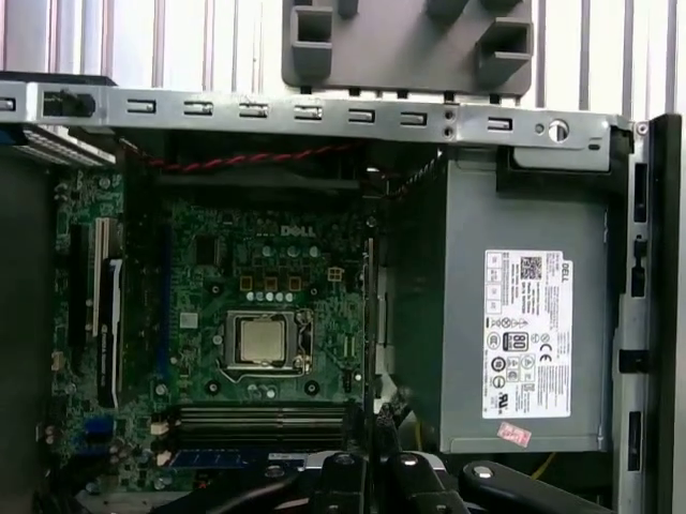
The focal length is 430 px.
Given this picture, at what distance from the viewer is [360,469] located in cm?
10.9

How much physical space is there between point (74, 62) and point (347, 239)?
0.835 feet

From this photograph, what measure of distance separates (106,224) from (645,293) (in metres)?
0.329

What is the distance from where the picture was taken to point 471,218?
0.194 metres

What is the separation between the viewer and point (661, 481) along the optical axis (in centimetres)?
18.8

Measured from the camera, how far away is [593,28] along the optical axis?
36.2cm

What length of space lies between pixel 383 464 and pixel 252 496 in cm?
4.1

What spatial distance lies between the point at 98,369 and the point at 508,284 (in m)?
0.236

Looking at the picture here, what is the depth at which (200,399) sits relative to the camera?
324mm

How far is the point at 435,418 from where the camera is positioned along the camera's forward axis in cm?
20.1

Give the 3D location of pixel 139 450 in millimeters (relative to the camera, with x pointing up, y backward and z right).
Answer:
(-142, -319, -153)

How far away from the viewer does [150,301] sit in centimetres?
28.9

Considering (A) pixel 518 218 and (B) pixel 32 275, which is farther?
(B) pixel 32 275

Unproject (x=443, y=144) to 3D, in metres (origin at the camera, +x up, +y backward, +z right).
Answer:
(0.052, -0.184, 0.044)

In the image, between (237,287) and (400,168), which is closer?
(400,168)

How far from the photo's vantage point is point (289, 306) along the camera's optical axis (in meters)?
0.327

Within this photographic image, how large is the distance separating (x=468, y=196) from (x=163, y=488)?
30.8 centimetres

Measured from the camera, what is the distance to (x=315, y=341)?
0.330 meters

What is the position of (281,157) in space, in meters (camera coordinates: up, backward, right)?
(0.045, -0.181, -0.026)

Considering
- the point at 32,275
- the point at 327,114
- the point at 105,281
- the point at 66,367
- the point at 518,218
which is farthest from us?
the point at 66,367

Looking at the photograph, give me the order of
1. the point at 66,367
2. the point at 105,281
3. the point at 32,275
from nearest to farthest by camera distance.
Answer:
the point at 105,281 < the point at 32,275 < the point at 66,367

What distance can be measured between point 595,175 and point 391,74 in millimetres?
207

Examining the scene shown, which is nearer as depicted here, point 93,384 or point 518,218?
point 518,218
